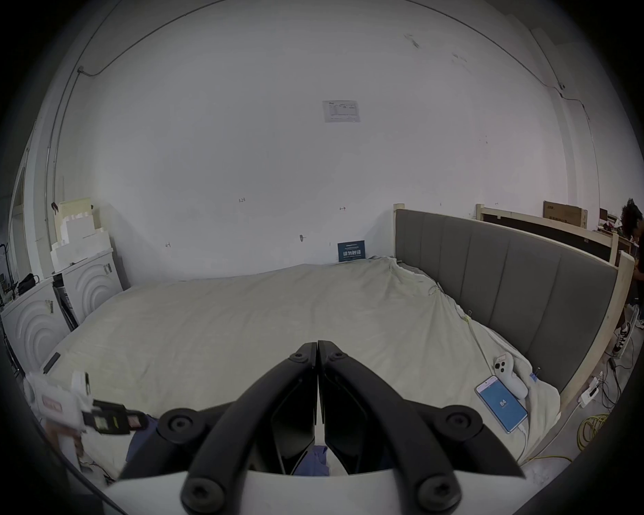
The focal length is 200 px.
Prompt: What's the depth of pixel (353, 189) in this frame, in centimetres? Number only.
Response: 115.8

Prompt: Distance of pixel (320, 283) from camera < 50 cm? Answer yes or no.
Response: No

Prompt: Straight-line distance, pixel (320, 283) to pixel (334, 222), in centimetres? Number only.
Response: 44.5

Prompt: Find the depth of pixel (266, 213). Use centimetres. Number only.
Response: 114.9

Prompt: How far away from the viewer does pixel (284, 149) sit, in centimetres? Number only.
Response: 104.9

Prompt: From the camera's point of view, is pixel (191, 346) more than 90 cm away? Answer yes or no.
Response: No

